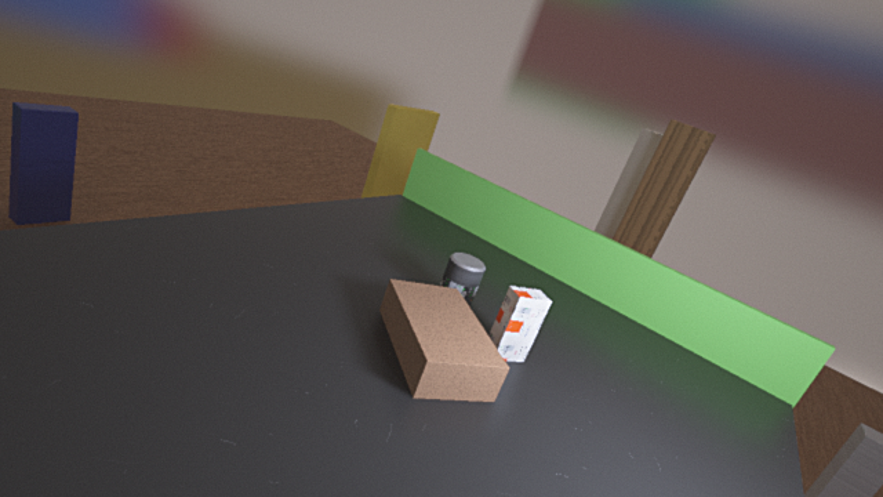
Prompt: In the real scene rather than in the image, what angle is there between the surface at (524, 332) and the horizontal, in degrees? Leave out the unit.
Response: 90

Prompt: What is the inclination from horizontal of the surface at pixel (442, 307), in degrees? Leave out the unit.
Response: 0

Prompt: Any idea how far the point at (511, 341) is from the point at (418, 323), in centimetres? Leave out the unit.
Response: 19

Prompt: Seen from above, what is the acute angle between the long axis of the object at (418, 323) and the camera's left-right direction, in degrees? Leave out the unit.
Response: 71

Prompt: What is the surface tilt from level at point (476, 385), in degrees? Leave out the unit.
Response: 90

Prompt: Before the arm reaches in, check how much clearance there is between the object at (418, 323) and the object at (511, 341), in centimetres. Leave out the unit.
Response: 5

